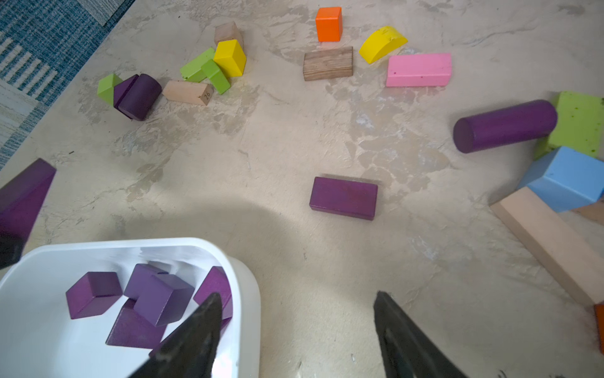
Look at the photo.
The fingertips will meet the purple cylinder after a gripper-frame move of 16.6 cm to the right, 5.3 cm up and 11.4 cm forward.
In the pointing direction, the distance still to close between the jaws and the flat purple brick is 11.0 cm.
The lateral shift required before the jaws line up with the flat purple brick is 4.0 cm to the right.
